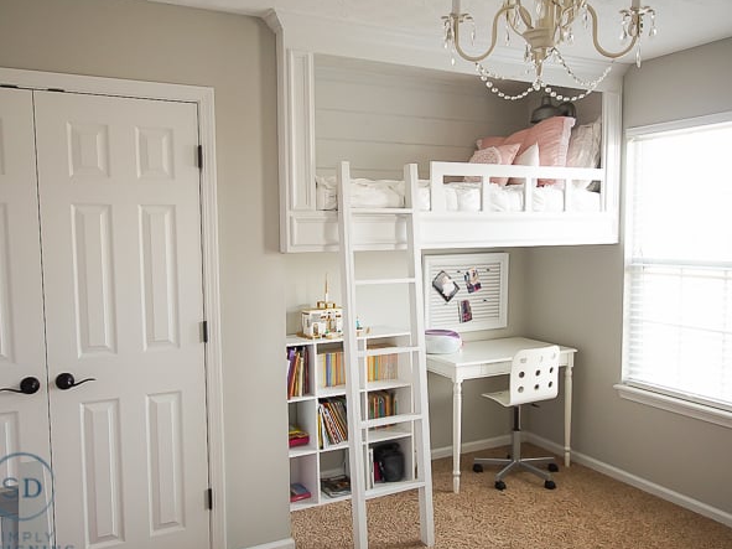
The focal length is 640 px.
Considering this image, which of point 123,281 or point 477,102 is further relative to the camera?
point 477,102

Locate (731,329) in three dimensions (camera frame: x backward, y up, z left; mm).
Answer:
(-3325, -289, -1940)

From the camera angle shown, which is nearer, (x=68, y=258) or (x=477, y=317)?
(x=68, y=258)

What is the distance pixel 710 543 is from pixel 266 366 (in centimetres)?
238

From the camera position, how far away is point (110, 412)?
2793 mm

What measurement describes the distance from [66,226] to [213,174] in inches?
25.2

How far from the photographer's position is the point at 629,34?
1.54 m

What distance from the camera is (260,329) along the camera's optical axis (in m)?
3.07

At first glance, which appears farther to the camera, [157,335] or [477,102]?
[477,102]

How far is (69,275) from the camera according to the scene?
2.70 metres

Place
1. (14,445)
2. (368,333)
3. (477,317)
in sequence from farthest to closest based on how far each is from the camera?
(477,317)
(368,333)
(14,445)

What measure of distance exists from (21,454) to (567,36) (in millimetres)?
2543

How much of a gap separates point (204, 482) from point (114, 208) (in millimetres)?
1296

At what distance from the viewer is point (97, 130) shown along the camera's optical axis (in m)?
2.70

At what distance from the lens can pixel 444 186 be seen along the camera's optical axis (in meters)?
3.40

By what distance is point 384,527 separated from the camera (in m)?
3.39

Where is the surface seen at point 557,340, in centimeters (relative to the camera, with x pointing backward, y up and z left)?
(-446, -46, -135)

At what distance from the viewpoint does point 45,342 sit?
2.67 metres

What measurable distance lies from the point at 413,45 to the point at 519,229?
1.15 m

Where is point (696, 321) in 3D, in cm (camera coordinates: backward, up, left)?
(-351, -26, -185)

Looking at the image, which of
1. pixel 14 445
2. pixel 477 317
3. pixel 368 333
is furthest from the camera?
pixel 477 317

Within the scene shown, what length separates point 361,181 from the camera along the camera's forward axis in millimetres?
3218

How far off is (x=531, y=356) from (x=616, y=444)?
88cm
